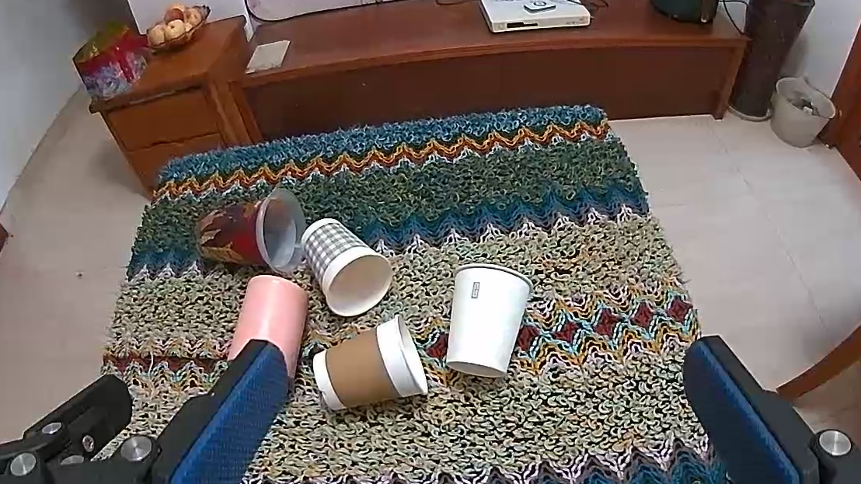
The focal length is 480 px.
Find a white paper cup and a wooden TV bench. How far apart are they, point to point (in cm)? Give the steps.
White paper cup: at (485, 318), depth ~ 39.4 cm
Wooden TV bench: at (494, 58), depth ~ 142.0 cm
Offset across the image ~ 53.8 cm
Depth offset = 142.0 - 39.4 = 102.6 cm
Straight-line distance = sqrt(offset across the image**2 + depth offset**2) = sqrt(53.8**2 + 102.6**2) = 115.8 cm
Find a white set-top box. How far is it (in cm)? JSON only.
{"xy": [535, 12], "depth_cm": 144.2}
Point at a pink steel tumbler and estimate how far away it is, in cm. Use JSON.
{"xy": [270, 315], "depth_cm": 39.8}
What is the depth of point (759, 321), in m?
1.15
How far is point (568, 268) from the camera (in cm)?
49.5
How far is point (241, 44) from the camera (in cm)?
139.4
